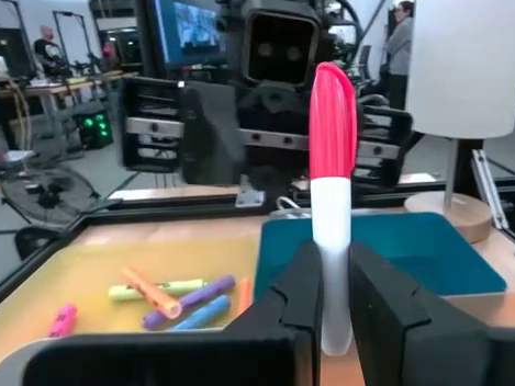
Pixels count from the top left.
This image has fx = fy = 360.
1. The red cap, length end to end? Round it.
0.03 metres
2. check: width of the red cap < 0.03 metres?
yes
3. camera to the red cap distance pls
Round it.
0.10 metres
